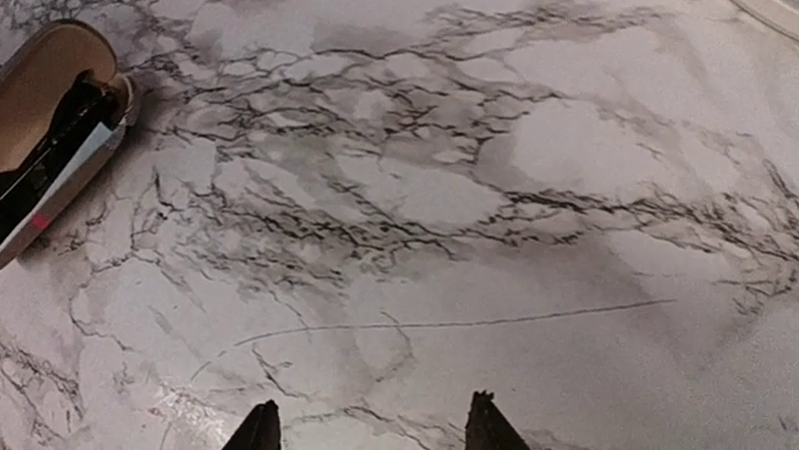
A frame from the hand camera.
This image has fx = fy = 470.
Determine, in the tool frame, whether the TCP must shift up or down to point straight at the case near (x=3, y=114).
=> You'd move up.
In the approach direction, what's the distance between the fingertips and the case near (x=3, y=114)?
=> 6.2 in from the fingertips.
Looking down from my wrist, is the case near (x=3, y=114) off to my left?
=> Yes.
